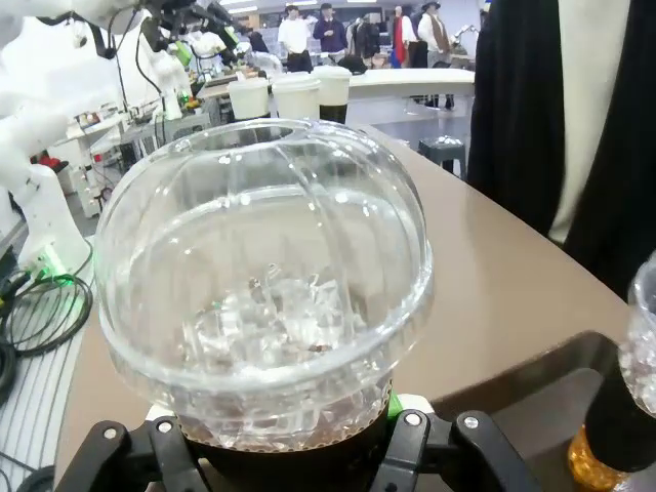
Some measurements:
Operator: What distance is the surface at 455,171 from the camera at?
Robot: I'd say 234.9 centimeters.
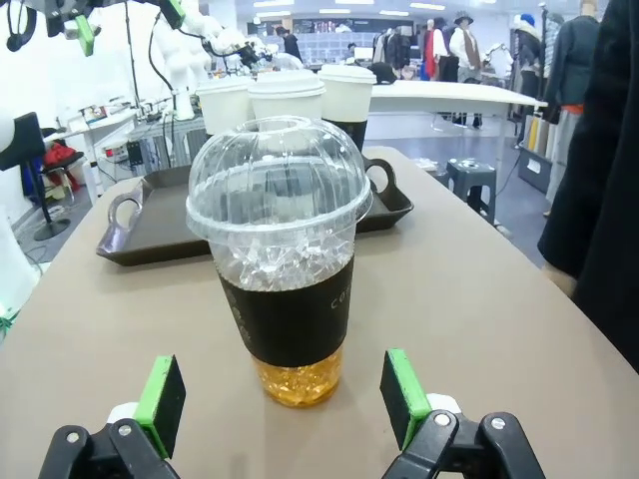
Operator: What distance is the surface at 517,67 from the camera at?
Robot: I'd say 341.1 centimeters.
